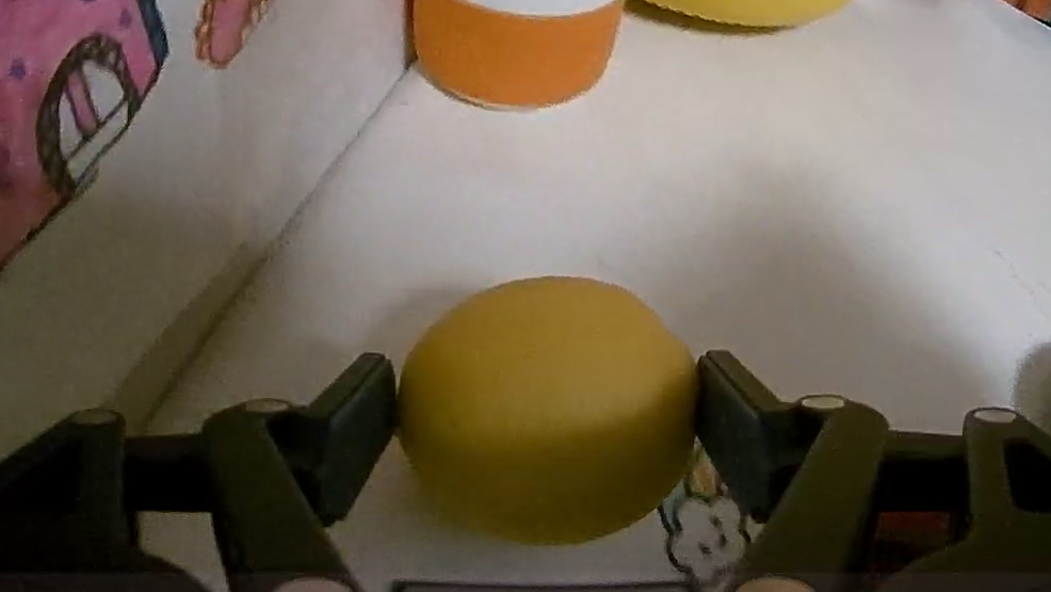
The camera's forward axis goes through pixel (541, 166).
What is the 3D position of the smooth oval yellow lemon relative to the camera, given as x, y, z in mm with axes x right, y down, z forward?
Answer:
0, 39, 139
